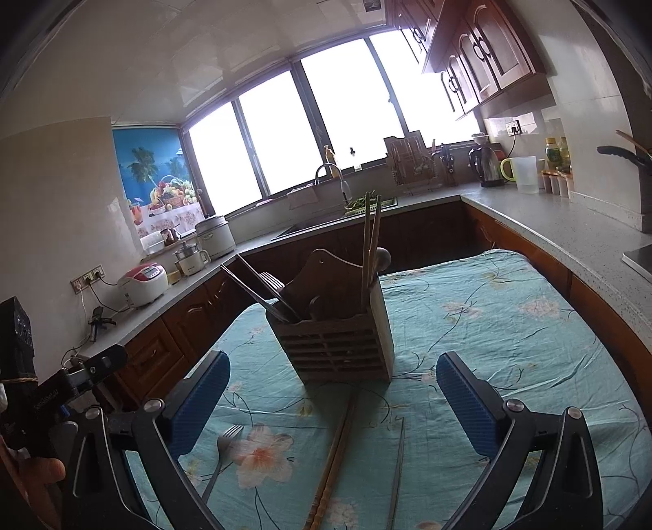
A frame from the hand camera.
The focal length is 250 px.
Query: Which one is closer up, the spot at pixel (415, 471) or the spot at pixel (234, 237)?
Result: the spot at pixel (415, 471)
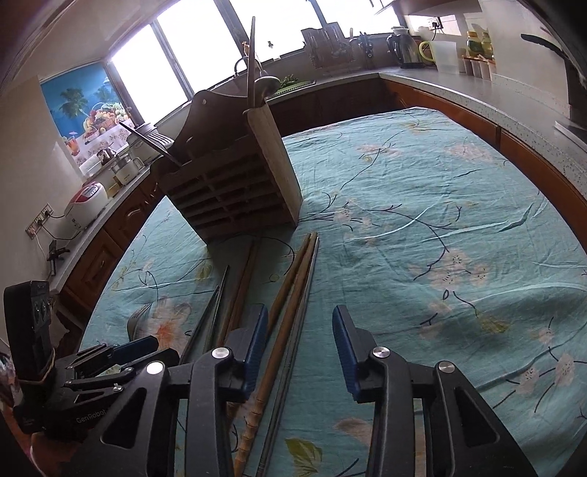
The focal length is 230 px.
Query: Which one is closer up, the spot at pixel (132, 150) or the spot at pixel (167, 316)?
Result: the spot at pixel (167, 316)
